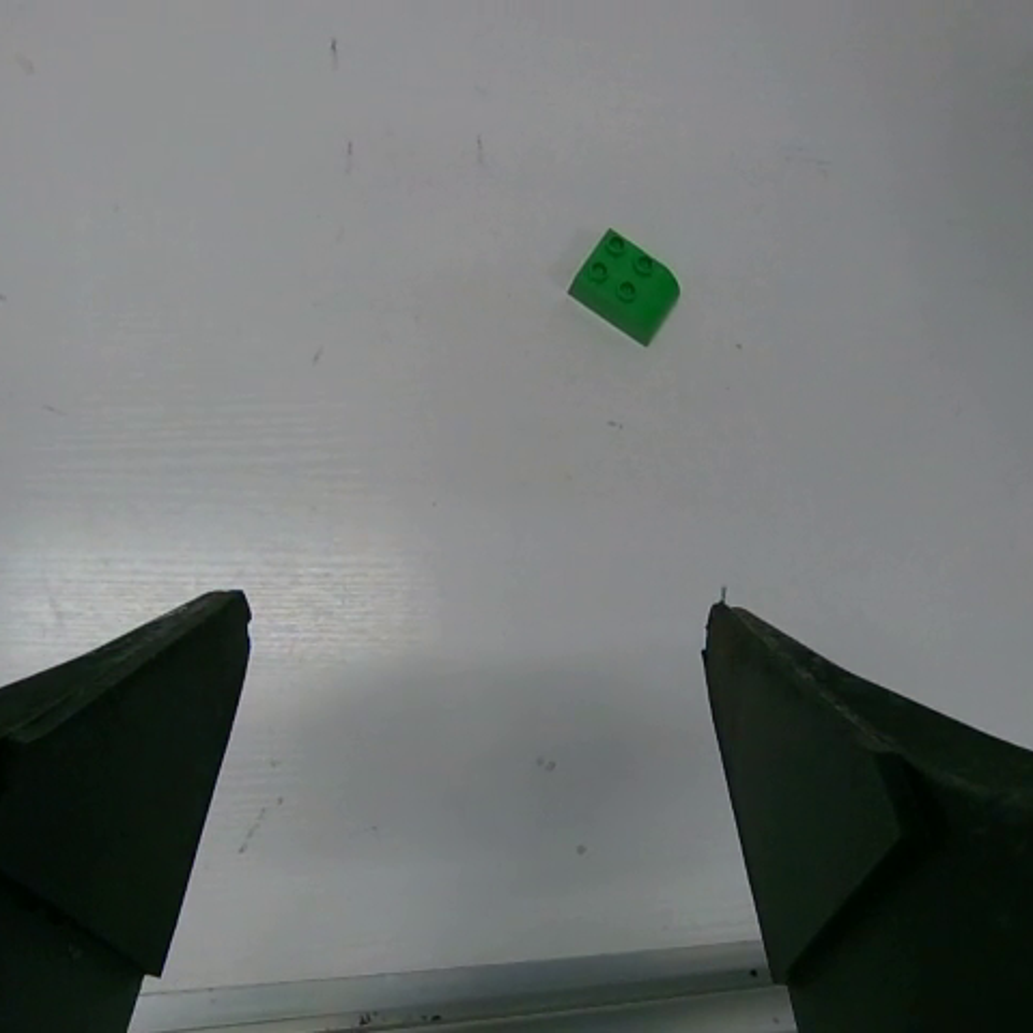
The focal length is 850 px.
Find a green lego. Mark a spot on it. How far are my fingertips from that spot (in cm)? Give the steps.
Where the fingertips would meet: pixel (471, 619), depth: about 14.9 cm
Green lego: pixel (623, 285), depth: about 39.5 cm
Ahead = object depth - fingertip depth = 39.5 - 14.9 = 24.6 cm
Right of the fingertips: about 6.1 cm
Down from the fingertips: about -12.9 cm
Straight-line distance = sqrt(ahead^2 + right^2 + down^2) = sqrt(24.6^2 + 6.1^2 + (-12.9)^2) = 28.4 cm
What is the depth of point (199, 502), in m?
0.37
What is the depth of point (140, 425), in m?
0.37
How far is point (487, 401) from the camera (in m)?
0.40
